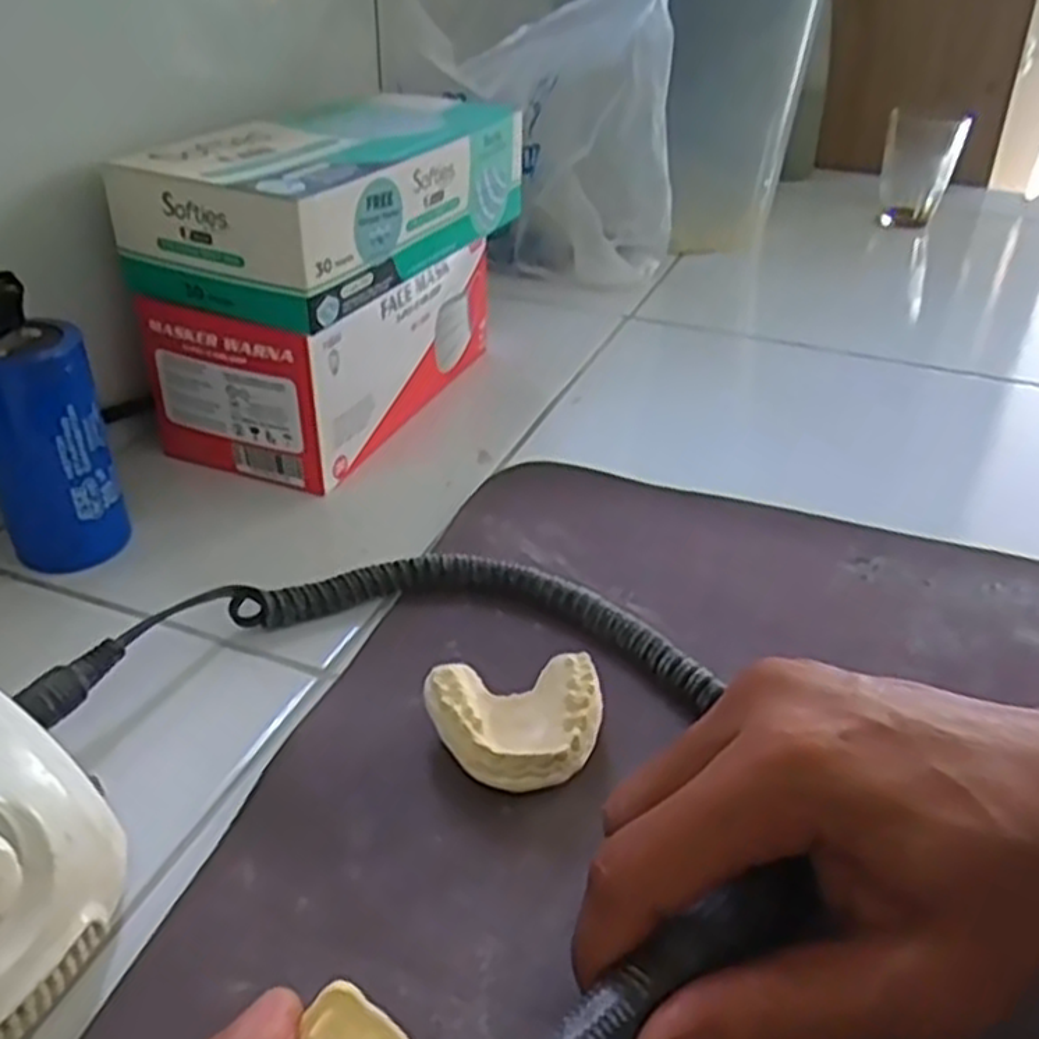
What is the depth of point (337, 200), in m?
0.467
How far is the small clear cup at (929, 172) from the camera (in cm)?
84.1
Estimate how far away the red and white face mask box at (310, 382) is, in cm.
53.5
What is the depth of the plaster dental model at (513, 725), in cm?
32.8
